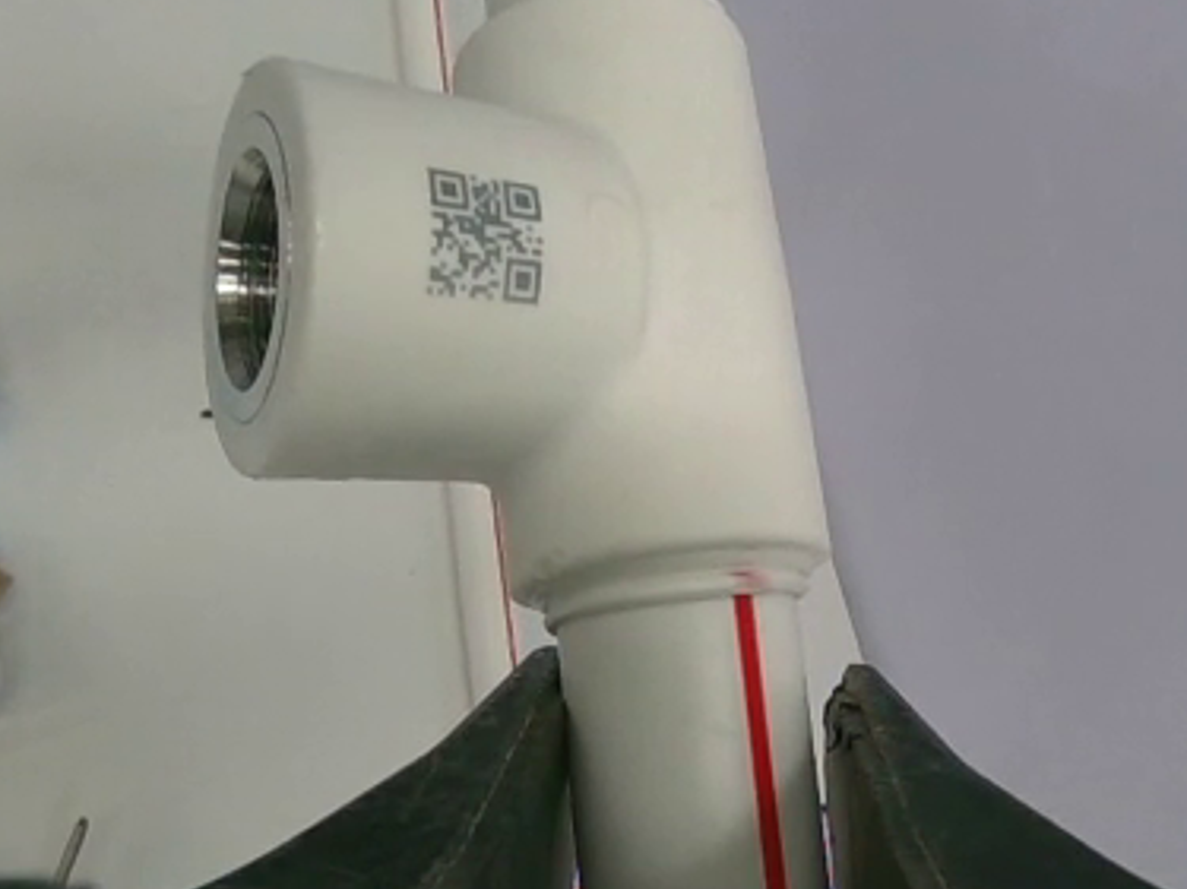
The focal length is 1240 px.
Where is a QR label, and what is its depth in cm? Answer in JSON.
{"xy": [485, 219], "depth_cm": 10.7}
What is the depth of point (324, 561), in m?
0.507
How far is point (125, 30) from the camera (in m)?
0.504
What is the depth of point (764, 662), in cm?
12.2
